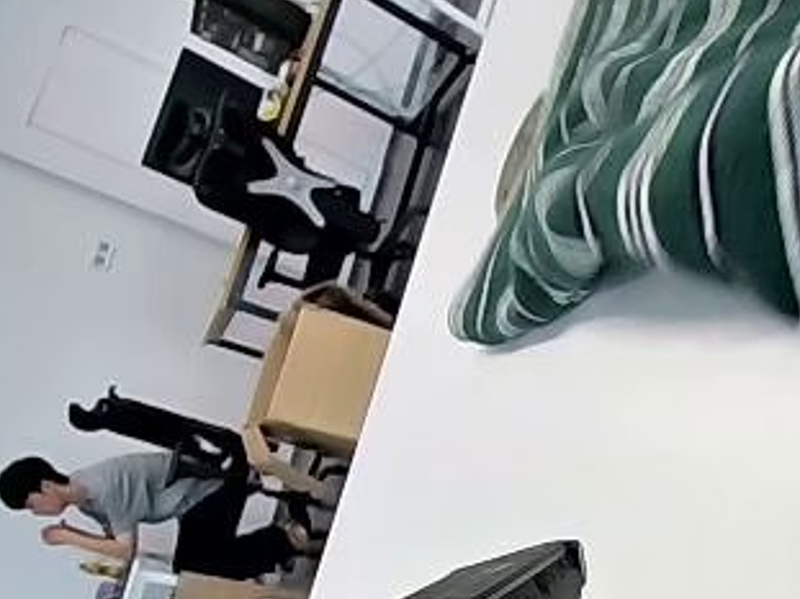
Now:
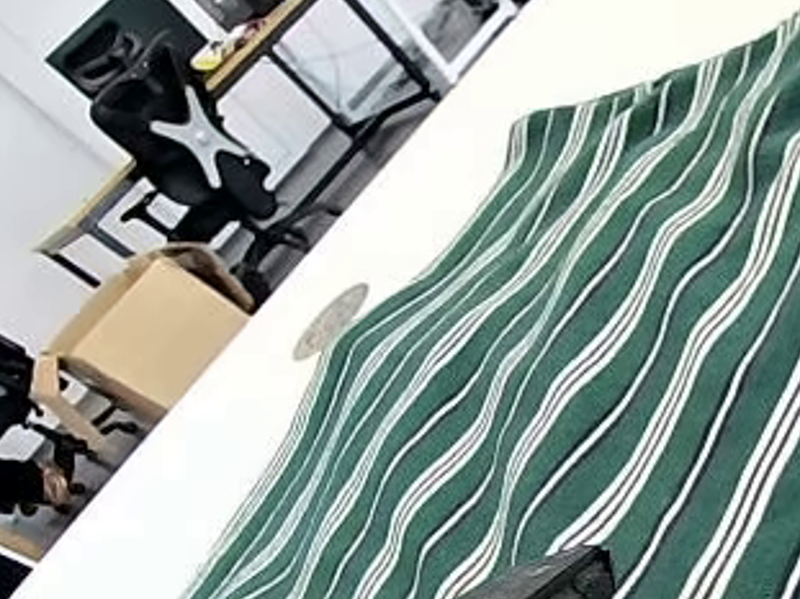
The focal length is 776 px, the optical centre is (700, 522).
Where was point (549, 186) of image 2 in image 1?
out of view
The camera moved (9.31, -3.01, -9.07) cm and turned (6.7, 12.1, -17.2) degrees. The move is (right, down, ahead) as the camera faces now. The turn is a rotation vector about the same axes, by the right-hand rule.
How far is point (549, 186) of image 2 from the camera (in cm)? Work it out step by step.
Same point in image 1: out of view, so can't triangulate
Depth by eye: about 38.7 cm
